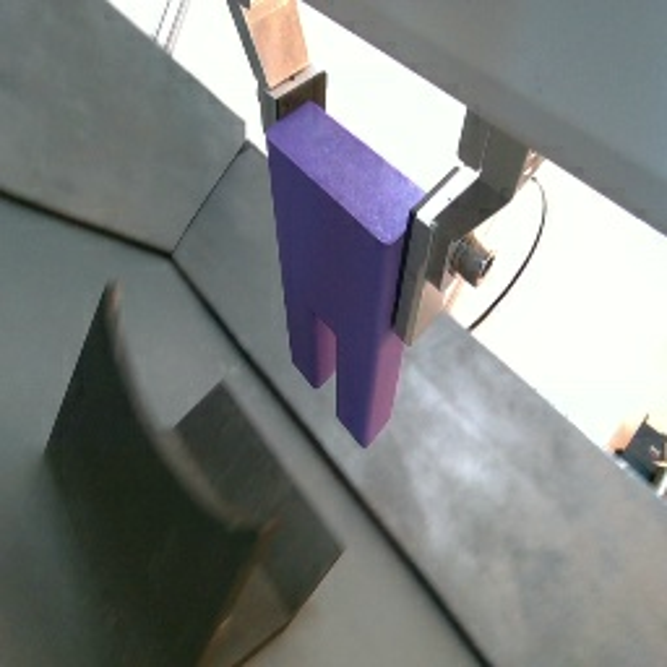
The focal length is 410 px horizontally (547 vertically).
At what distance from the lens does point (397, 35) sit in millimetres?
78

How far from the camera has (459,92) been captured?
73 millimetres

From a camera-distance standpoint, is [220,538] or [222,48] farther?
[222,48]

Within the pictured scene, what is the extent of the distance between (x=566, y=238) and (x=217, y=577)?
52.0 centimetres

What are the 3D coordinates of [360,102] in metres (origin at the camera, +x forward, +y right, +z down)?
(0.667, 0.058, -0.288)

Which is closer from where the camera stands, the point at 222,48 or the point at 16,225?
the point at 16,225

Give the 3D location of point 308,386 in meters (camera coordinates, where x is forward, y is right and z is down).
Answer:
(0.412, -0.017, 0.038)

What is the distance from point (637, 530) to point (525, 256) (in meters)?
0.278

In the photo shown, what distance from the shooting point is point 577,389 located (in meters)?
0.474

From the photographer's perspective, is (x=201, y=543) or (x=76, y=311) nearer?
(x=201, y=543)

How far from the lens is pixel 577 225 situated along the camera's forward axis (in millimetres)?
501

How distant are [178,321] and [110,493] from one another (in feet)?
0.804

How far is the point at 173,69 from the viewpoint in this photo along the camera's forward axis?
53.2cm

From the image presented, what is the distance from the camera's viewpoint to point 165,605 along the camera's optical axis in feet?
0.504

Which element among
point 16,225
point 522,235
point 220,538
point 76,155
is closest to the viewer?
point 220,538

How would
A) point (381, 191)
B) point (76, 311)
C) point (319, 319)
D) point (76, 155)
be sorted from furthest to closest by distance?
point (76, 155) → point (76, 311) → point (319, 319) → point (381, 191)

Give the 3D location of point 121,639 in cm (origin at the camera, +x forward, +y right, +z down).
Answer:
(16.2, -8.2, 9.1)

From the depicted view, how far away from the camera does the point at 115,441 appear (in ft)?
0.577

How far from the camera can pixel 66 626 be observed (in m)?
0.154

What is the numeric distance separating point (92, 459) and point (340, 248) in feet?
0.458

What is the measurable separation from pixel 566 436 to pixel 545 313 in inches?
6.06

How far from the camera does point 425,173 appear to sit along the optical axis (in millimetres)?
595

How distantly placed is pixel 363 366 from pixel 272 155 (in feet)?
0.205
